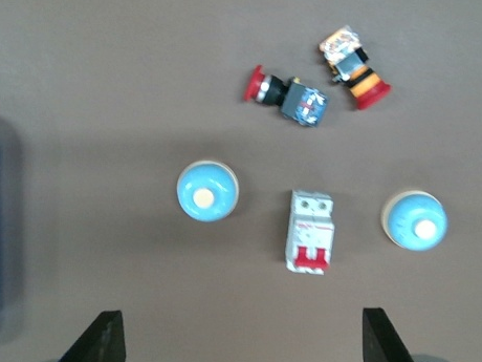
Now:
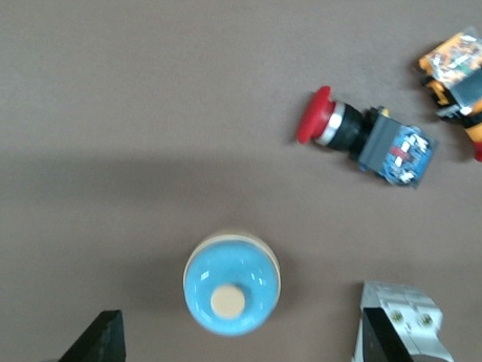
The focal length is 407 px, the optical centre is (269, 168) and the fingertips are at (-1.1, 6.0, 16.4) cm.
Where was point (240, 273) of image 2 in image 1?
[210, 183]
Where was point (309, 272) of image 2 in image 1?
[258, 184]
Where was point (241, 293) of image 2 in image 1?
[211, 193]
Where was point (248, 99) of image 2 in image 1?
[214, 74]
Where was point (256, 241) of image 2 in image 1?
[222, 165]
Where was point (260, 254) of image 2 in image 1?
[224, 172]
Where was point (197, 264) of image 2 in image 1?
[185, 178]
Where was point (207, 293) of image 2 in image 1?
[191, 194]
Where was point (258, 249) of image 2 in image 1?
[223, 169]
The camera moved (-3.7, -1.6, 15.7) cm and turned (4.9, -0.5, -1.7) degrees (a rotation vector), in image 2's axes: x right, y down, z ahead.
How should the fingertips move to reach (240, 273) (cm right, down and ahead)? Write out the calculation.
Match in image 1: (210, 183)
Lens distortion: small
With the camera's turn undone = (210, 183) rotated by (-4.9, 0.5, 1.7) degrees = (212, 216)
Parallax in y = 216 - 273 = -57 px
Pixels from centre = 216 - 168 = 48 px
Depth = (focal length · move down - pixels from centre · move ahead) / parallax = (407 · (-1.6) - 48 · 15.7) / (-57) = (-651.2 - 753.6) / (-57) = -1404.8 / (-57) = 24.6 cm
Right of the camera = (x - centre x) · depth / focal length = (240 - 269) · 24.6 / 407 = -1.8 cm
Down from the camera = (y - centre y) · depth / focal length = (273 - 168) · 24.6 / 407 = 6.3 cm
Offset = (right, down, depth) - fingertips = (-1.8, 6.3, 24.6) - (-1.1, 6.0, 16.4) = (-0.7, 0.3, 8.2) cm
Between the fingers? no
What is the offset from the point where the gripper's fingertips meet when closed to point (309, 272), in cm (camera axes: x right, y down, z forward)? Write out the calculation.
Match in image 1: (258, 184)
Lens distortion: small
With the camera's turn undone = (258, 184) rotated by (-4.9, 0.5, 1.7) degrees = (260, 219)
Parallax in y = 219 - 272 = -53 px
Pixels from centre = 219 - 168 = 51 px
Depth = (focal length · move down - pixels from centre · move ahead) / parallax = (407 · (-1.6) - 51 · 15.7) / (-53) = (-651.2 - 800.7) / (-53) = -1451.9 / (-53) = 27.4 cm
Right of the camera = (x - centre x) · depth / focal length = (309 - 269) · 27.4 / 407 = 2.7 cm
Down from the camera = (y - centre y) · depth / focal length = (272 - 168) · 27.4 / 407 = 7.0 cm
Offset = (right, down, depth) - fingertips = (2.7, 7.0, 27.4) - (-1.1, 6.0, 16.4) = (3.8, 1.0, 11.0) cm
Between the fingers? no
